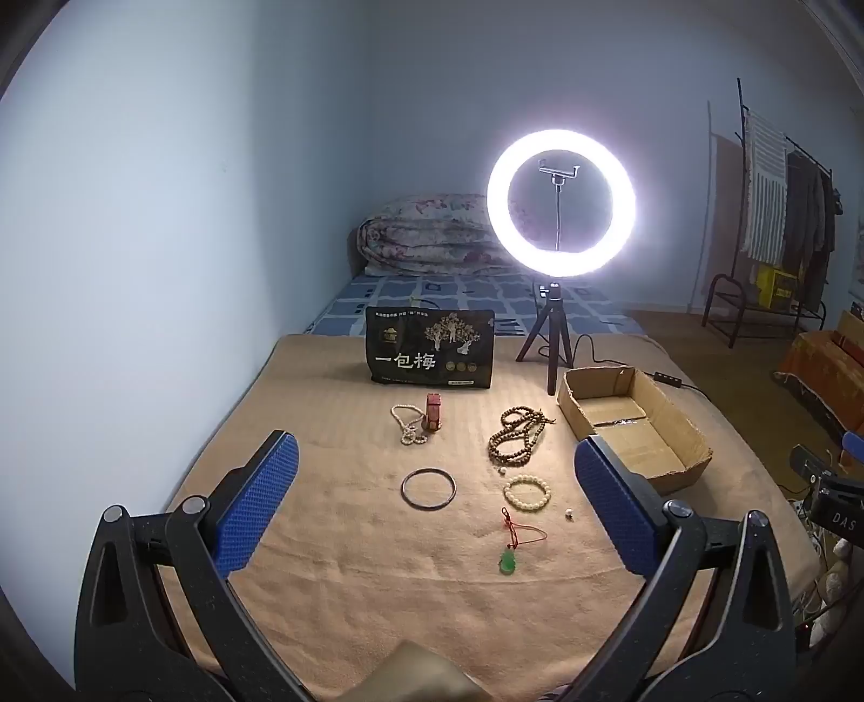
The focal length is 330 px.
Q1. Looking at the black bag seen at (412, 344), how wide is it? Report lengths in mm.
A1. 142 mm

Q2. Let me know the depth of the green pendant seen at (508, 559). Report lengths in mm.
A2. 308 mm

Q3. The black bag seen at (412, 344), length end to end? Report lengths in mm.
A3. 234 mm

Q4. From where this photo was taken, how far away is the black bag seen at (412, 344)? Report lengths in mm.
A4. 609 mm

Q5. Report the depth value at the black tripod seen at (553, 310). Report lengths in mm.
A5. 594 mm

